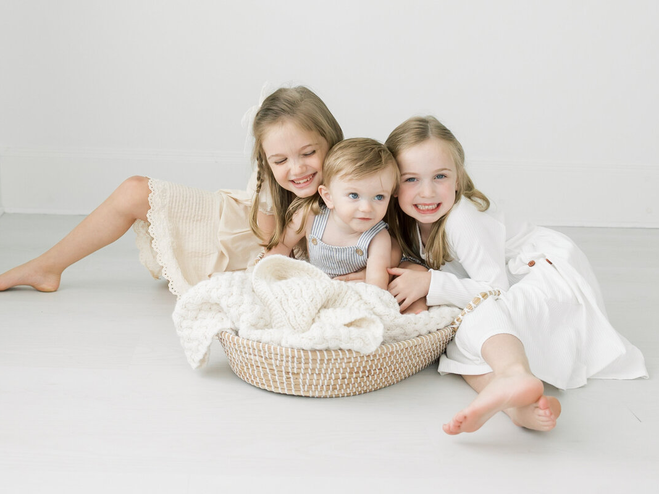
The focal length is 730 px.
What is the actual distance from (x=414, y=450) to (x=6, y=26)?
2.14m

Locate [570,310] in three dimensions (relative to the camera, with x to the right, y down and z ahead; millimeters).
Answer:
(486, 129, 1468)

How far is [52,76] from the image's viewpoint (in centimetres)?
256

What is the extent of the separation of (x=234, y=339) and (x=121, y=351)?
318 millimetres

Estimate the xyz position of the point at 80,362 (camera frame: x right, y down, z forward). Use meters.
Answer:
(-0.49, 0.23, 1.43)

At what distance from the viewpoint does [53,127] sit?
262 cm

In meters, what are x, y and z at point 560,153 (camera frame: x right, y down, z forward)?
(0.89, -0.36, 2.80)

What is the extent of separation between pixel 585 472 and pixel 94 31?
2.17 m

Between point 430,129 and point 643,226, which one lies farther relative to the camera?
point 643,226

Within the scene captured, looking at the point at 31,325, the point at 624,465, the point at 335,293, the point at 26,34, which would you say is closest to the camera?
the point at 624,465

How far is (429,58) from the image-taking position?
8.73ft

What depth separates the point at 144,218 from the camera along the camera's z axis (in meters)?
1.80

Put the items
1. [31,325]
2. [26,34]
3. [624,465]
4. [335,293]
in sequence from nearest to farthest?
[624,465] → [335,293] → [31,325] → [26,34]

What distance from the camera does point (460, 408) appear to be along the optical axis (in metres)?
1.30

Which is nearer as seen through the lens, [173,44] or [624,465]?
[624,465]

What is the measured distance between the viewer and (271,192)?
1.75 meters

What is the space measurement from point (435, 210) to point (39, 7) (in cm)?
171

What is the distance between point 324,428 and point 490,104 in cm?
183

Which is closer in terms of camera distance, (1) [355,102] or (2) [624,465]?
(2) [624,465]

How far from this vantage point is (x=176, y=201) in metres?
1.77

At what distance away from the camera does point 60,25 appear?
99.3 inches

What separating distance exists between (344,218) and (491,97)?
1407 millimetres

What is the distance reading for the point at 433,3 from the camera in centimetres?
262
